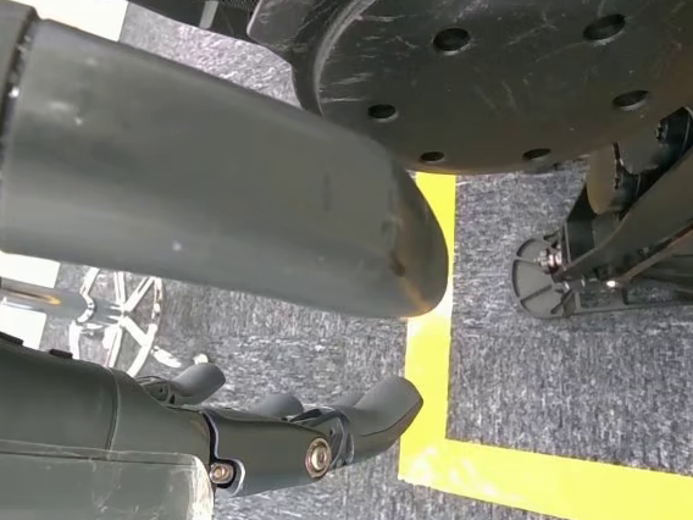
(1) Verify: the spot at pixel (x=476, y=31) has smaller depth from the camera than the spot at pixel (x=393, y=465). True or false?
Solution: true
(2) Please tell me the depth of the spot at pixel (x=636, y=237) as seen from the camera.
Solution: roughly 0.449 m
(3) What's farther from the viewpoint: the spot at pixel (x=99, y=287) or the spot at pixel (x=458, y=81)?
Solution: the spot at pixel (x=99, y=287)
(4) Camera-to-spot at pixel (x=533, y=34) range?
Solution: roughly 0.131 m
